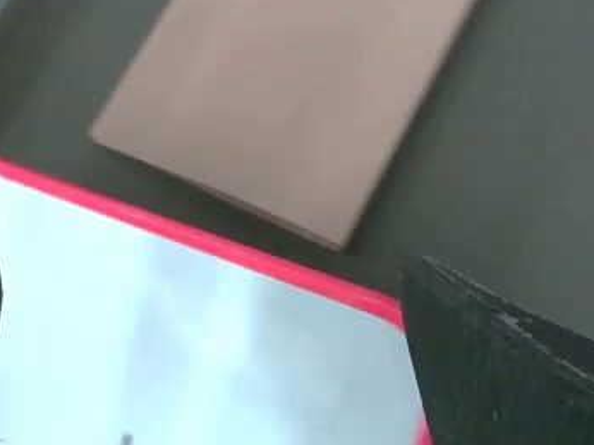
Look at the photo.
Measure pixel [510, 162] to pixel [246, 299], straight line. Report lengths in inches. ~9.7 in
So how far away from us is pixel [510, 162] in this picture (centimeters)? ~42.0 cm
